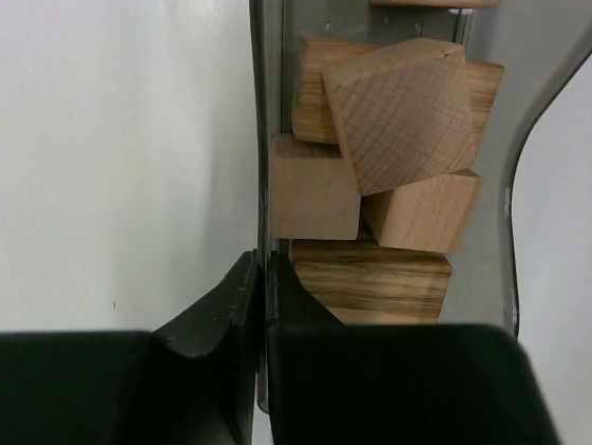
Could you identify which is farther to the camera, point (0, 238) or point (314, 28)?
point (0, 238)

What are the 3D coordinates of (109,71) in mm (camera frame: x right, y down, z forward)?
(-68, -55, 147)

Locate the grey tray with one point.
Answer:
(265, 84)

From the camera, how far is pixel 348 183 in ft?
0.436

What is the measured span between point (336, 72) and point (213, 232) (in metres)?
0.093

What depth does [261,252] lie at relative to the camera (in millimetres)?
182

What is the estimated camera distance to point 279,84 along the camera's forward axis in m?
0.151

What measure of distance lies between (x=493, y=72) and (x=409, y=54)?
35mm

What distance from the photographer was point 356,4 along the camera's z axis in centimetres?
13.8

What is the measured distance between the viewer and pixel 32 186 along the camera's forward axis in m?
0.166

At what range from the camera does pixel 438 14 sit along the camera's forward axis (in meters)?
0.142

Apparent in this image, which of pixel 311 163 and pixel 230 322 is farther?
pixel 311 163

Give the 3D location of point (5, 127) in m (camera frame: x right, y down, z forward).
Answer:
(-0.113, -0.037, 0.155)

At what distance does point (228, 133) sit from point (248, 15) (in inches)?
1.69

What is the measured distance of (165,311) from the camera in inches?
7.78

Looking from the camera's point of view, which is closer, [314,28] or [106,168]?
[314,28]

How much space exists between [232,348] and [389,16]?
123 mm

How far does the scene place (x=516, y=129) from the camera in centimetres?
16.3
